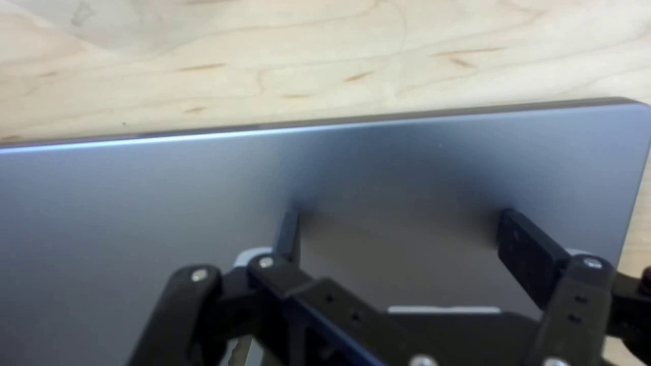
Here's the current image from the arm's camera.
Operator: Check: point 28,111 nearer than 100 mm to camera?
Robot: no
Operator: From the camera's point of view, is point 75,286 or point 203,173 farther away?
Robot: point 75,286
Operator: Distance from point 529,235 to point 612,83?
Robot: 73 mm
